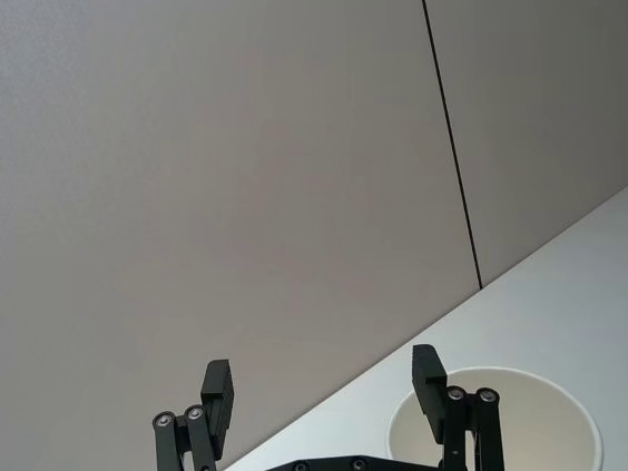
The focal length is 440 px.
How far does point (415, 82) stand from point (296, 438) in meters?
0.347

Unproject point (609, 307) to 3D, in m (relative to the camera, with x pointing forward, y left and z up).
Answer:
(0.441, -0.294, -0.072)

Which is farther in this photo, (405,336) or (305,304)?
(405,336)

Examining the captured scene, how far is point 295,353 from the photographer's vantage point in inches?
15.71

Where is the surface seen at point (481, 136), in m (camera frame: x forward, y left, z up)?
(0.482, -0.184, 0.109)

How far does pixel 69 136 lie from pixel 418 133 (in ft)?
1.008

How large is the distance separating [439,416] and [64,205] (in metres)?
0.260

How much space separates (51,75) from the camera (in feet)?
0.885

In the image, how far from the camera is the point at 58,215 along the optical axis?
0.930 ft

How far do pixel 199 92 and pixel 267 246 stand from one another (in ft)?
0.435

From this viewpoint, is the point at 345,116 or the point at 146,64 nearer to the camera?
the point at 146,64

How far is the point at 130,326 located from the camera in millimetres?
319

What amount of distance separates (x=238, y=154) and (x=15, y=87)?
152mm

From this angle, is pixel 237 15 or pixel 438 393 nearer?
pixel 438 393

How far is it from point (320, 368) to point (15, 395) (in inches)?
9.51

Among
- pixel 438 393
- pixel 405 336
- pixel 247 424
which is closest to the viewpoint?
pixel 438 393

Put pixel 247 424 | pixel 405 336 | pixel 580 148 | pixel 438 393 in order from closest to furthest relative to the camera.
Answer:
pixel 438 393 → pixel 247 424 → pixel 405 336 → pixel 580 148

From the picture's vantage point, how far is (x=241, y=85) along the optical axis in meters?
0.334

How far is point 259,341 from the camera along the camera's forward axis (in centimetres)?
37.8

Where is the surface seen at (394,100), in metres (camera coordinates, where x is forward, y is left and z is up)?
(0.413, -0.076, 0.128)

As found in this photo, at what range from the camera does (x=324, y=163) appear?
38.4 centimetres

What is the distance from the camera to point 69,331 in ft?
0.978

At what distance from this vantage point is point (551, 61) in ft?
1.729
